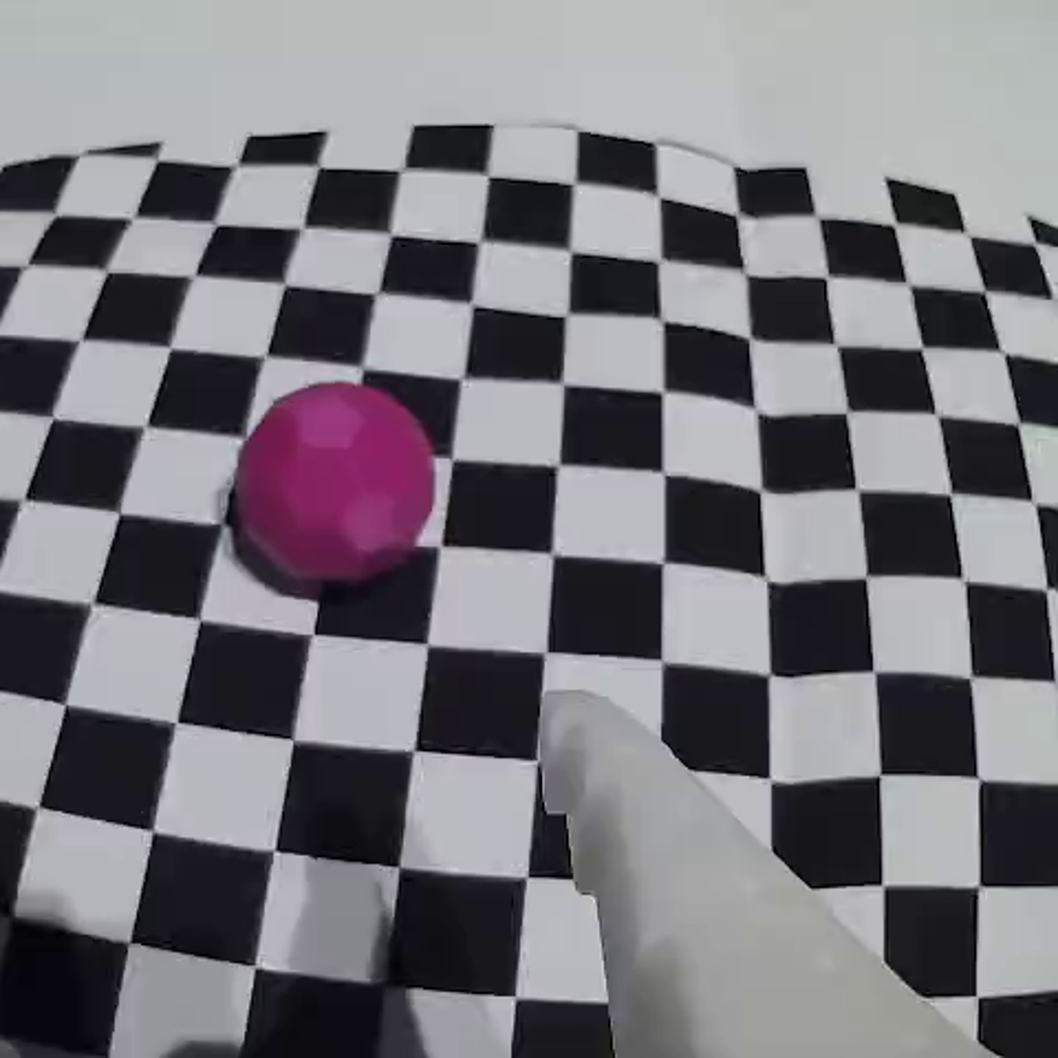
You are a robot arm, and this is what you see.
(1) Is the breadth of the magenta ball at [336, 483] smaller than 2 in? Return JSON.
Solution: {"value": true}
